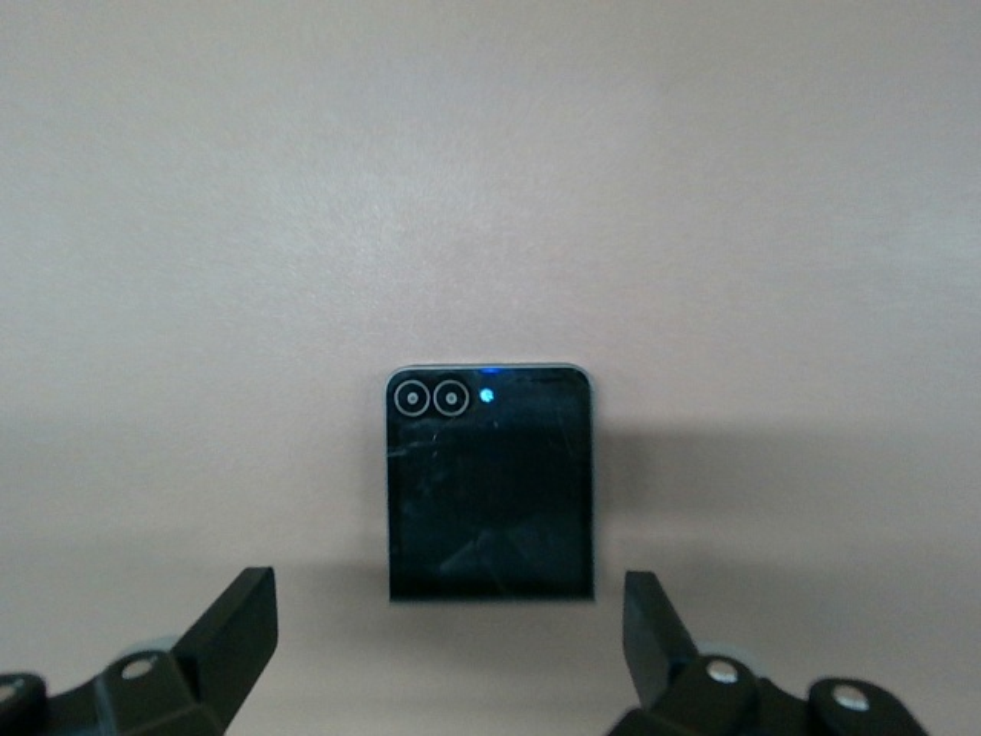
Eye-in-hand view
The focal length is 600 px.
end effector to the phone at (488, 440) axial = 2 inches.
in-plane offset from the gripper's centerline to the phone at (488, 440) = 0 inches to the right and 1 inch up.
